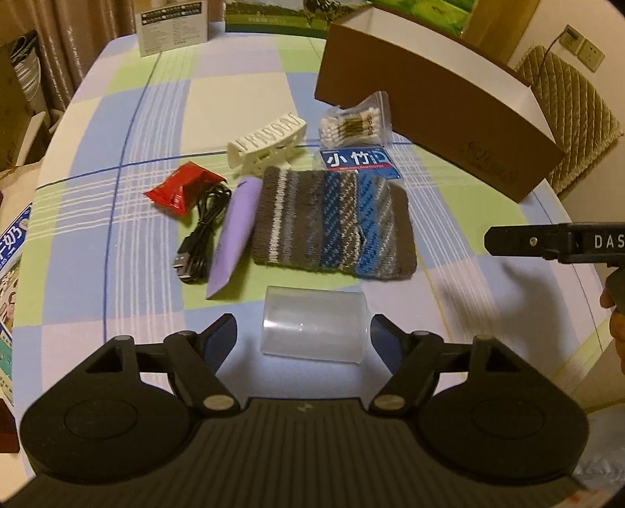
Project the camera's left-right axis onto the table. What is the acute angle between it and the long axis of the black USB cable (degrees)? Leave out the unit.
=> 84
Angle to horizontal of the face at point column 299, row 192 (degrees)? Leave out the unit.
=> 37
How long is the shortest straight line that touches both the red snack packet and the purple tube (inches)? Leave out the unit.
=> 0.8
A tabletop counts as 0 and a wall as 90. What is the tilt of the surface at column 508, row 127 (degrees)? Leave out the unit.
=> 88
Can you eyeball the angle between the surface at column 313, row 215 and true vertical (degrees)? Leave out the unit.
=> 76
